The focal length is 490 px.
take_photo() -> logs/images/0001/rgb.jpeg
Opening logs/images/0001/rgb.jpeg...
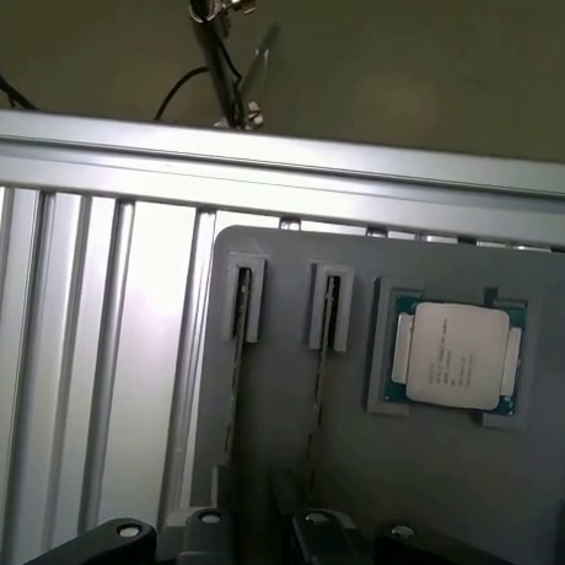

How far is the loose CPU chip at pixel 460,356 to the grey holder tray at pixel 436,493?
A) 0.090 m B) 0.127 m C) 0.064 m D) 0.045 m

C

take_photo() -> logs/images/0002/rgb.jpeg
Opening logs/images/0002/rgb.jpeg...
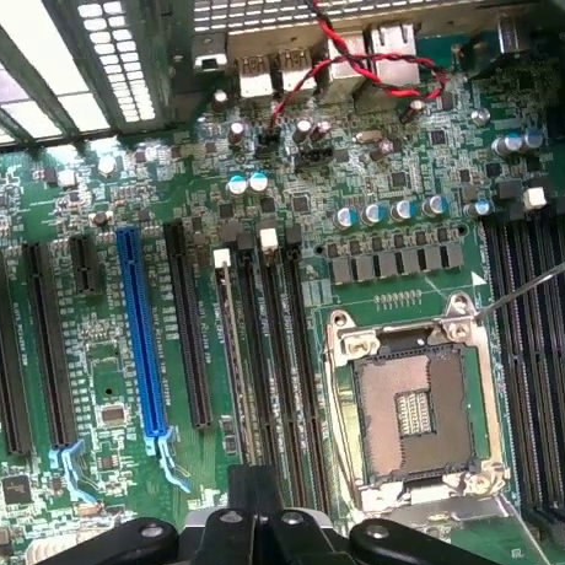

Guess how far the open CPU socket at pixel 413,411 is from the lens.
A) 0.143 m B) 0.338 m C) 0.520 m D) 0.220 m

D

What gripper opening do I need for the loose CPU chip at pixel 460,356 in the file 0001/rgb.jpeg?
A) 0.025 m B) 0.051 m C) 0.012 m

B

